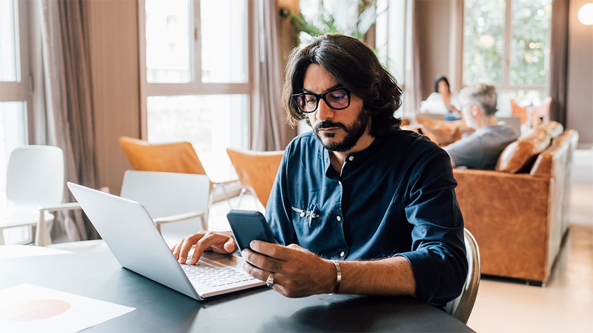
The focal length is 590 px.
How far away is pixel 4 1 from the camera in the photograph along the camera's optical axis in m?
3.48

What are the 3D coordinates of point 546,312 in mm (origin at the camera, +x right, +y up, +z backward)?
(1303, -762, -3100)

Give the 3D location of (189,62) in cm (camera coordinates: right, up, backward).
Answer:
(-98, 95, -544)

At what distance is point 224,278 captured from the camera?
126 centimetres

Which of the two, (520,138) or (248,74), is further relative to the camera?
(248,74)

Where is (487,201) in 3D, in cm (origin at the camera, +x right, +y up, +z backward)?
(115, -21, -360)

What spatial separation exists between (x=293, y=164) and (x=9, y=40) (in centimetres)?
259

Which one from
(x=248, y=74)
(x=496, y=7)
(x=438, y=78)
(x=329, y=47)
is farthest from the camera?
(x=496, y=7)

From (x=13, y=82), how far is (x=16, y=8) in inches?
17.0

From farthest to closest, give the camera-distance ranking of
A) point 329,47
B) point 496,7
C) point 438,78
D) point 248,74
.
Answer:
1. point 496,7
2. point 438,78
3. point 248,74
4. point 329,47

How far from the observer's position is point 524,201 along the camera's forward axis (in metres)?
3.49

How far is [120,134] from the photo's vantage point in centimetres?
429

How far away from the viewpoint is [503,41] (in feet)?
35.9

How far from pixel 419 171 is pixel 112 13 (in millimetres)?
3305

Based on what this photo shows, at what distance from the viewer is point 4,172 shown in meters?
3.61

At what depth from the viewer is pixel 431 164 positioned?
141 cm

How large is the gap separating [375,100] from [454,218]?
42 centimetres

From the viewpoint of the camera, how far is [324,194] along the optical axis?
160cm

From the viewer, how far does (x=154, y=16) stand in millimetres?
4965

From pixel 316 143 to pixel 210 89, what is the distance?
4.14m

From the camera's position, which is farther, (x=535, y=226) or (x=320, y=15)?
(x=320, y=15)

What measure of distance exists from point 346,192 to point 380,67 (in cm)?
37

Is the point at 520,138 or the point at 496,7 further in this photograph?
the point at 496,7
